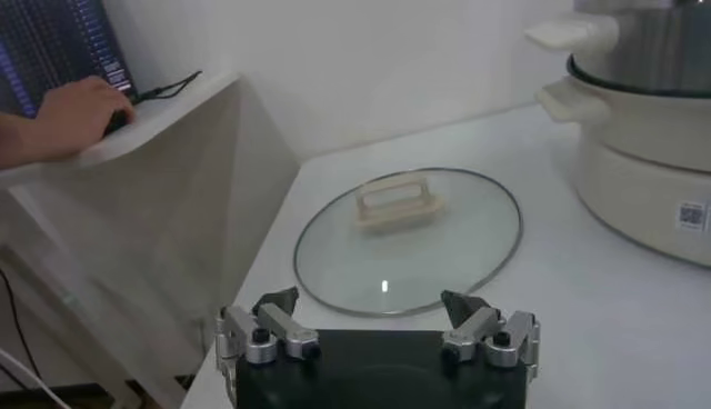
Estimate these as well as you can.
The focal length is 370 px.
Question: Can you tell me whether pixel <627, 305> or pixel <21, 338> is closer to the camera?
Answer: Pixel <627, 305>.

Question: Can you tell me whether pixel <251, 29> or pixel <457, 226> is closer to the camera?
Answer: Pixel <457, 226>.

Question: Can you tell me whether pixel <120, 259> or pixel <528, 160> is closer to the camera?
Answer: Pixel <528, 160>.

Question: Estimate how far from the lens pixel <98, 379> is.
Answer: 128.5 cm.

